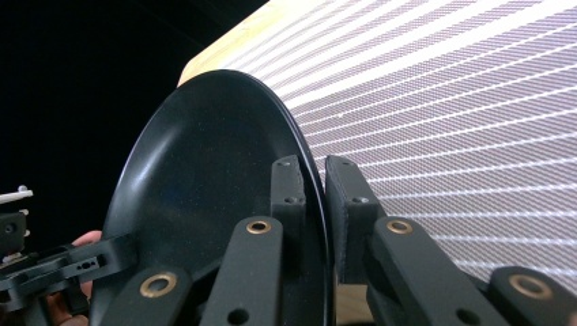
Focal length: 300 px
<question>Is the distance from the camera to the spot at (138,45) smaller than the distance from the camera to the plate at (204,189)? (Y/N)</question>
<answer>N</answer>
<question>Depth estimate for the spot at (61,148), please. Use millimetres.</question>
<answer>The camera is 975 mm from the spot at (61,148).</answer>
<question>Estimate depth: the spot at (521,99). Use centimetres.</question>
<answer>About 16.1 cm.</answer>
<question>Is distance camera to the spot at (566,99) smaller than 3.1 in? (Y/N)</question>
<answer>N</answer>
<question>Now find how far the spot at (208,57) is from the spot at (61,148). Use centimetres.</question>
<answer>Somewhere around 76.7 cm.</answer>
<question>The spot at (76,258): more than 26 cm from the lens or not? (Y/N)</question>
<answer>N</answer>
